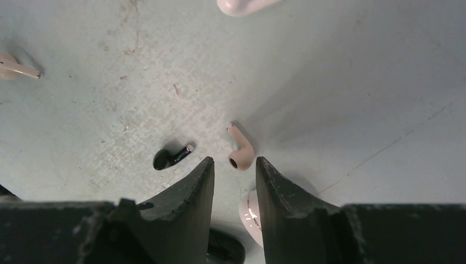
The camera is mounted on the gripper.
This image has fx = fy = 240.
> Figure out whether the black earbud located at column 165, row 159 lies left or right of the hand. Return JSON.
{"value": "left"}
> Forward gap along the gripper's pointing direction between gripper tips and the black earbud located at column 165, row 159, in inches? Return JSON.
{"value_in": 0.5}
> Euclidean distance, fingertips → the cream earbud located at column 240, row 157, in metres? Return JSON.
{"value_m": 0.005}
